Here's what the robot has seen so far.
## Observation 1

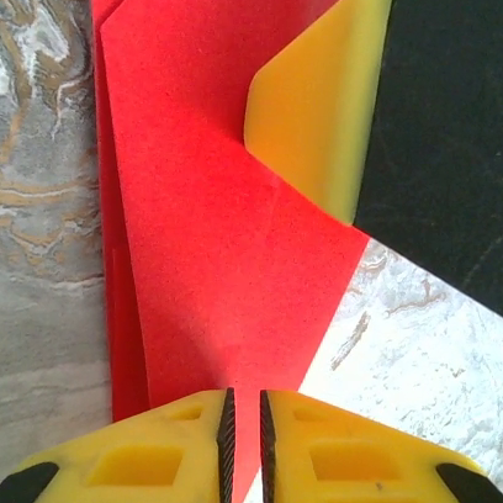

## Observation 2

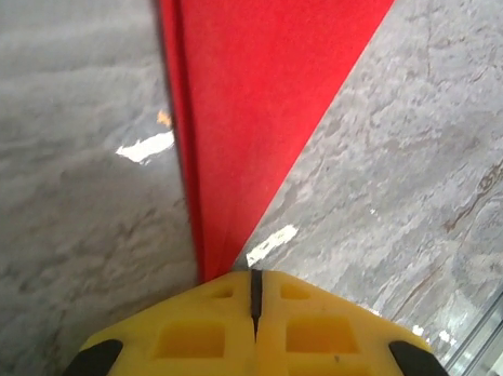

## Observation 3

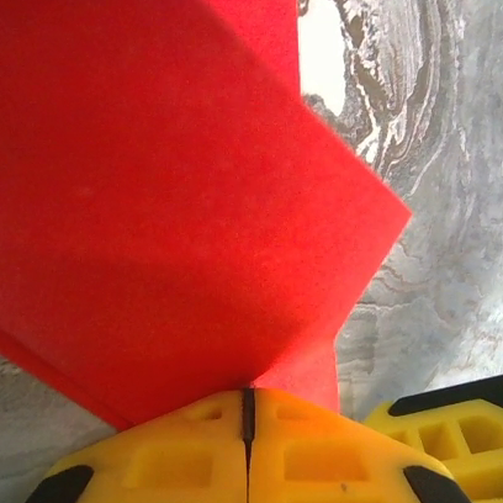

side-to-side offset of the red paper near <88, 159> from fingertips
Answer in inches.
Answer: Left: 0.7 inches.
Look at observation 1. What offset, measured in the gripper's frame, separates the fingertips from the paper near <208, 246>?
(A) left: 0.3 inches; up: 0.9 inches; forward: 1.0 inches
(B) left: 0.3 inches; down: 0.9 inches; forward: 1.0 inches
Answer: A
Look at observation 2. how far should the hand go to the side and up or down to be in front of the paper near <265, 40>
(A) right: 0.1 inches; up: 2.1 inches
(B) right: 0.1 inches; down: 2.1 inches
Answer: A
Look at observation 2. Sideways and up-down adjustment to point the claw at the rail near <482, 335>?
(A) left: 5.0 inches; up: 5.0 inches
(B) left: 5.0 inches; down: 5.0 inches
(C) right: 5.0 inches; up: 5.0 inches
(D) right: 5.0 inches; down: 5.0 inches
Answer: D
